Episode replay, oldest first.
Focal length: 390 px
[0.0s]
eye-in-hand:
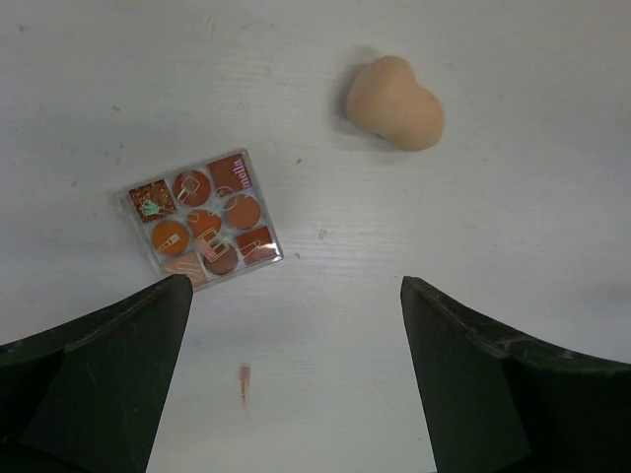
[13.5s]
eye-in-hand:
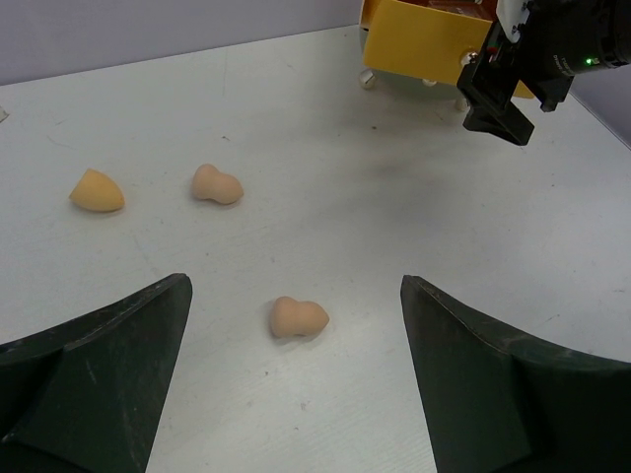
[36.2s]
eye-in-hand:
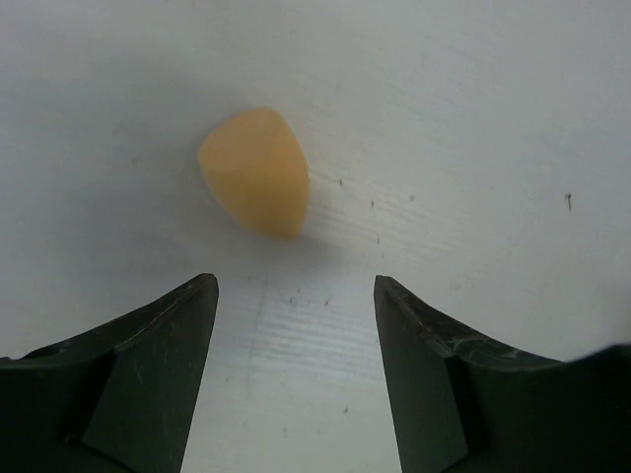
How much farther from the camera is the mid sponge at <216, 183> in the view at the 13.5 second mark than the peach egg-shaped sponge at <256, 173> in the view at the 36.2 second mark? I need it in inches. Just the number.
10.9
